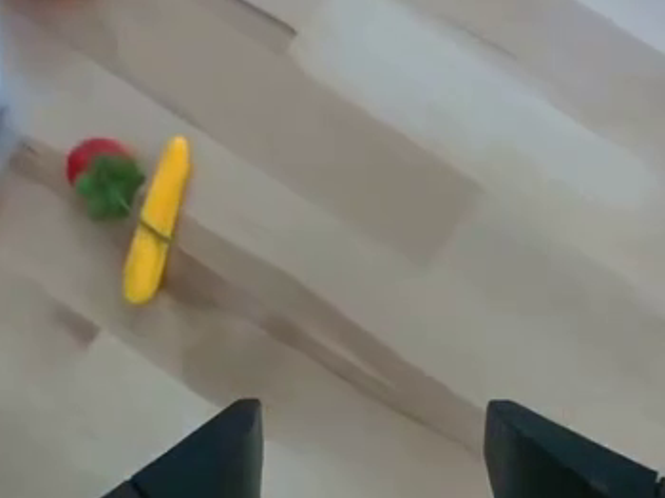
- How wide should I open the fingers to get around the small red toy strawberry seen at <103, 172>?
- Approx. 2.3 cm
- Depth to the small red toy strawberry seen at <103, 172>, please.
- Approx. 23.2 cm
